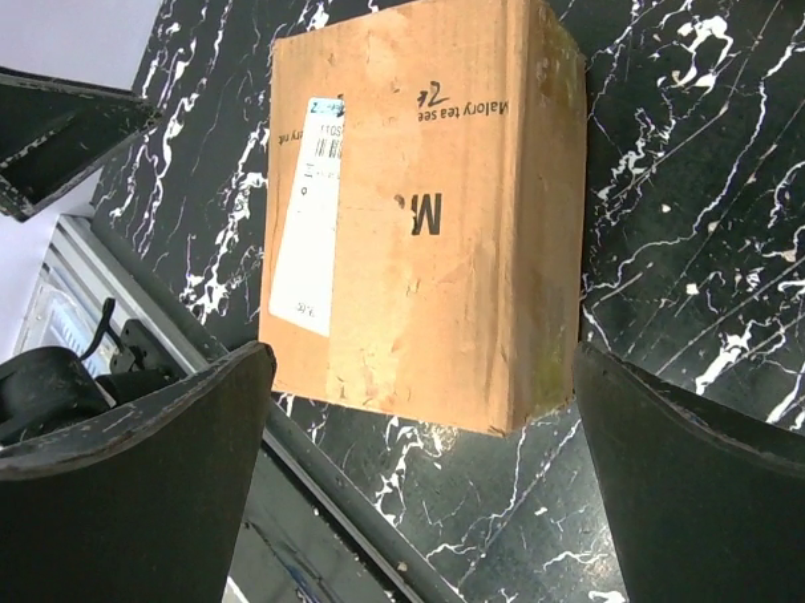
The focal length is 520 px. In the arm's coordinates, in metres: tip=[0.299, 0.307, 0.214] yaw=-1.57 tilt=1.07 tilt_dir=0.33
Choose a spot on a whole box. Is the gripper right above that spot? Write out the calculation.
Whole box: pixel (425, 205)
Where the gripper would land: (595, 351)
Gap right in the picture ≈ -0.054 m
Gap up in the picture ≈ 0.073 m
Picture right, in the arm's axes = (cos(yaw), sin(yaw)) = (cos(-1.57), sin(-1.57)) = (0.001, -1.000)
Picture up, in the arm's axes = (-sin(yaw), cos(yaw)) = (1.000, 0.001)
Move = gap right × picture right + gap up × picture up = -0.054 × (0.001, -1.000) + 0.073 × (1.000, 0.001) = (0.073, 0.054) m
Goal = tip + move = (0.299, 0.307) + (0.073, 0.054) = (0.372, 0.361) m
Length of the move = √(0.073² + 0.054²) = 0.091 m
Lined up (within 0.02 m)? 0.091 ≥ 0.02, so no
